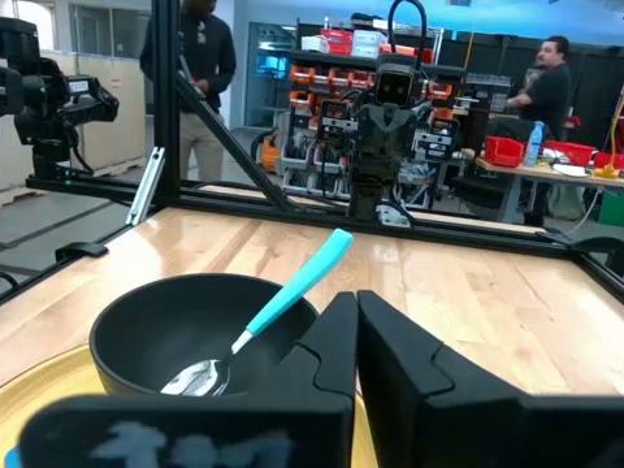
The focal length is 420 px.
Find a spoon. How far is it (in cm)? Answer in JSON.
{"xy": [202, 378], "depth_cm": 29.4}
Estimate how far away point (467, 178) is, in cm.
294.4
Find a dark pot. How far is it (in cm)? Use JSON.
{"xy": [173, 324], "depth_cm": 32.7}
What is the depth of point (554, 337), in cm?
47.0
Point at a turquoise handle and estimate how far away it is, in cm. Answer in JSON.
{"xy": [329, 255], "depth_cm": 32.8}
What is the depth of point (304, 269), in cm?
33.1
